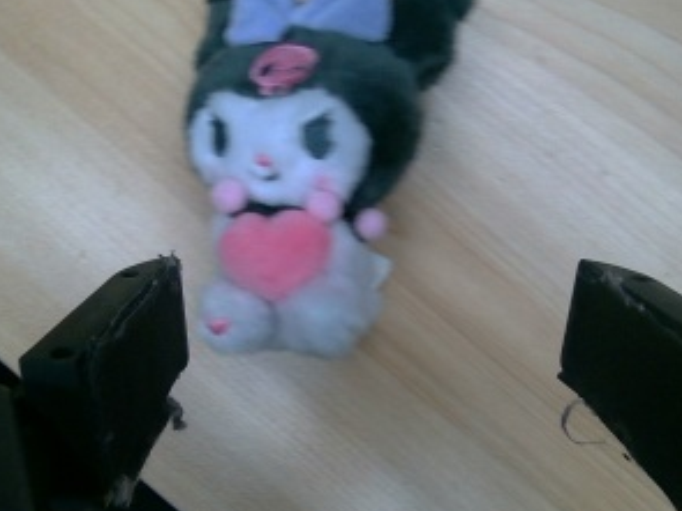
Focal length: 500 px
> What is the camera-relative position of the pink heart, in inches, with the axes x right, y down, z forward?
(-0.6, -0.2, 5.3)
> Where in 3D space is the small plush toy, relative to the camera? Use the camera axes x right, y down, z forward and give the answer in inches.
(-0.1, -2.1, 5.3)
